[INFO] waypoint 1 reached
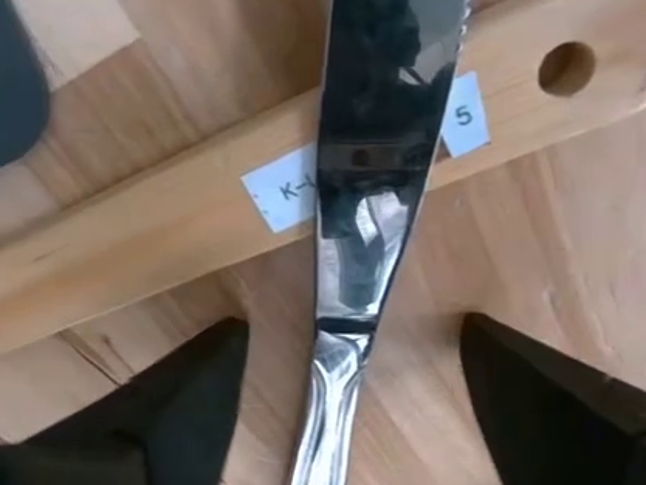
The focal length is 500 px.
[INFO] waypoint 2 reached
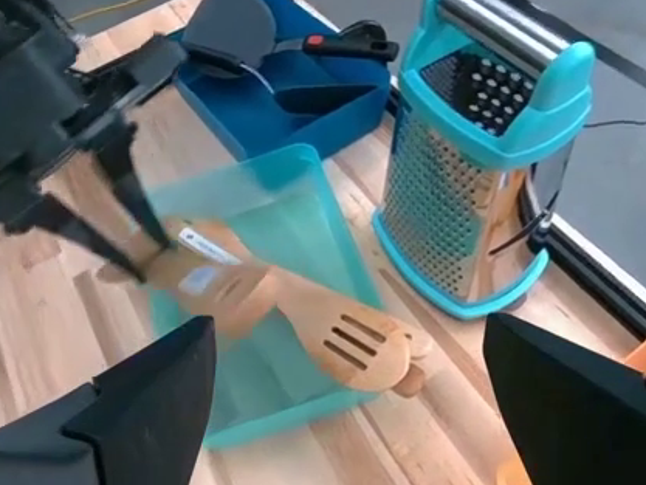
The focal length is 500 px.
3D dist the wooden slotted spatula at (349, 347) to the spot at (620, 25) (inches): 85.5
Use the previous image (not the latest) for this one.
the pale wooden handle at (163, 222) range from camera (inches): 3.4
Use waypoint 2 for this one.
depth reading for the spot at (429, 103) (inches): 12.9
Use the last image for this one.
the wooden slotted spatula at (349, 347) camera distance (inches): 14.7
